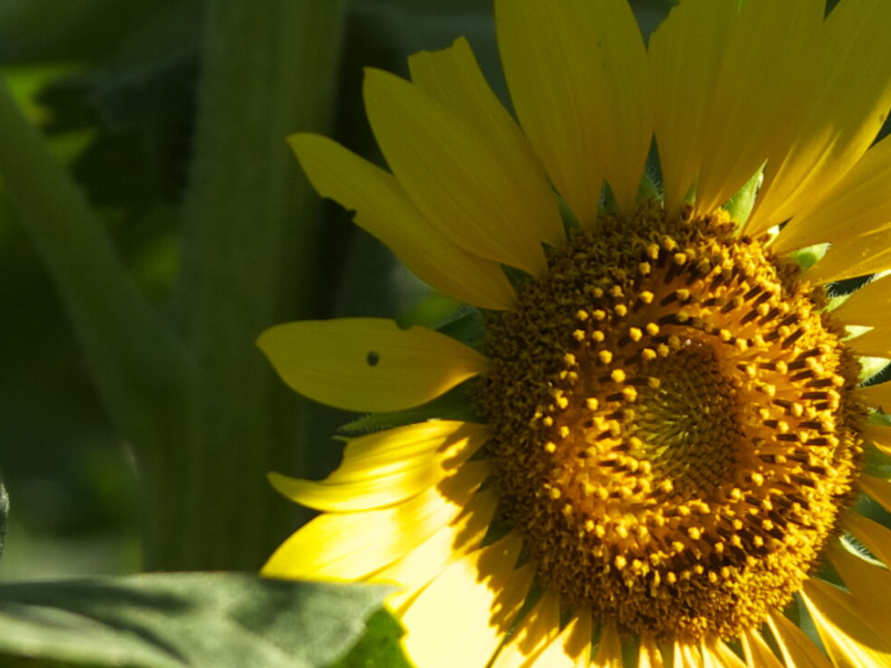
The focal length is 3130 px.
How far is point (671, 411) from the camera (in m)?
0.51
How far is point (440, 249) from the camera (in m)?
0.47
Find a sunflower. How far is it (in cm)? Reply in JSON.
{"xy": [709, 417], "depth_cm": 51.1}
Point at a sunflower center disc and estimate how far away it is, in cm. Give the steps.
Pixel: (670, 424)
Edges: (632, 214), (707, 634)
Size in the image = sqrt((707 - 632)**2 + (634 - 214)**2) = 427 px
Actual size ~ 6.8 cm
Distance from the camera = focal length * actual size / size in the image = 3130 * 6.8 / 427 = 49.8 cm
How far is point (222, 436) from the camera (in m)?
0.49
